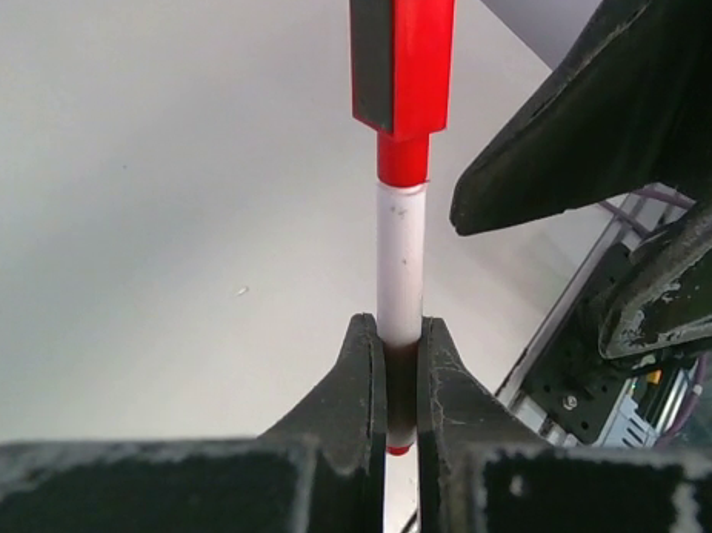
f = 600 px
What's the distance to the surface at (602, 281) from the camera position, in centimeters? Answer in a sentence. Along the camera's viewing axis, the surface at (602, 281) is 51.3 cm out.
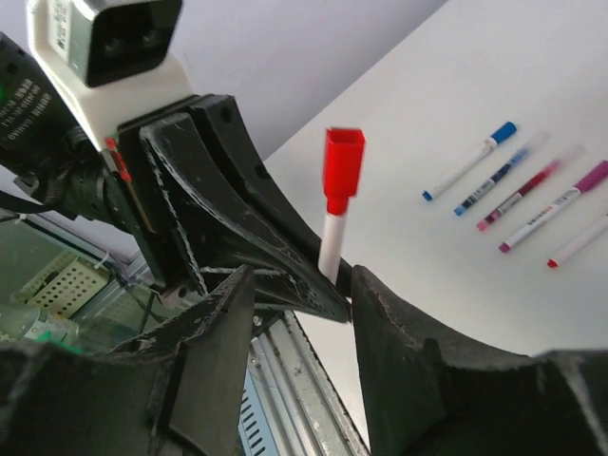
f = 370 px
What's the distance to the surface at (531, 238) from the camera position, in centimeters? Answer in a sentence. Along the camera's viewing axis, the surface at (531, 238) is 38.9 cm out.
